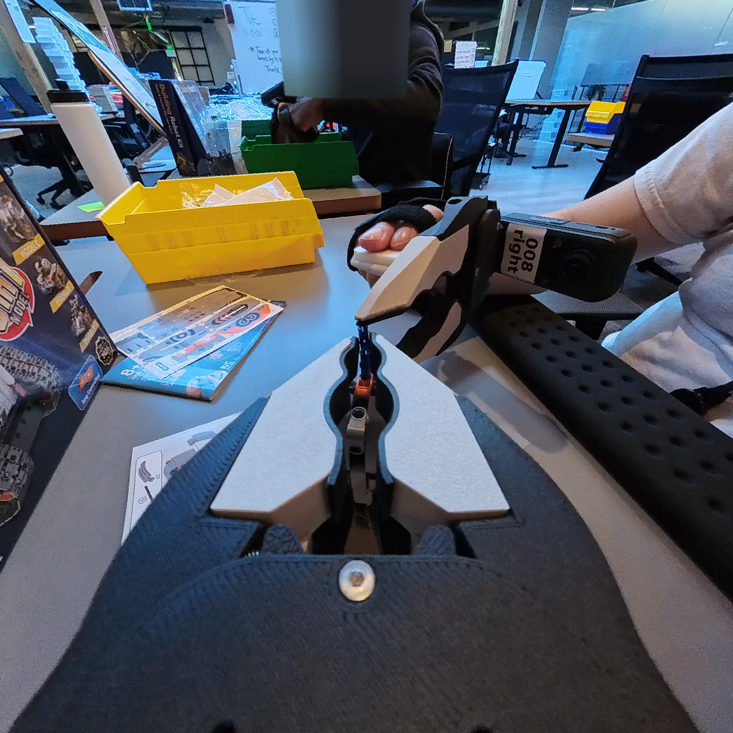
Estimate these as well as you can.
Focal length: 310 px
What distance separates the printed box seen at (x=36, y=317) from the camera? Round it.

About 24 cm

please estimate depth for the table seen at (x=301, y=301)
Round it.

About 43 cm

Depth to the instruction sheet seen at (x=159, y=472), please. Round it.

About 24 cm

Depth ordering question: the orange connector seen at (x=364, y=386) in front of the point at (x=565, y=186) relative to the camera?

Yes

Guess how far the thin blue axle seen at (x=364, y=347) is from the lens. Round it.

About 14 cm

